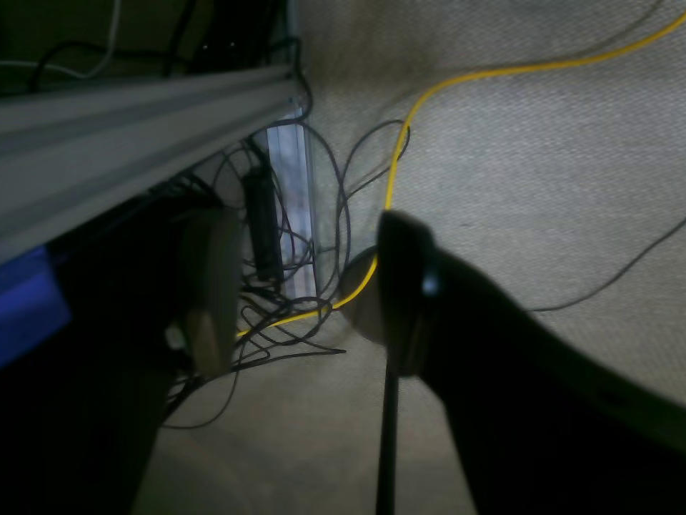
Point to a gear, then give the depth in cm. I don't see a gear.
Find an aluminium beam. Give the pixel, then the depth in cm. (62, 136), 17.1 cm
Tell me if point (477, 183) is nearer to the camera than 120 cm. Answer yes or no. Yes
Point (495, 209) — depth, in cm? 62.2 cm
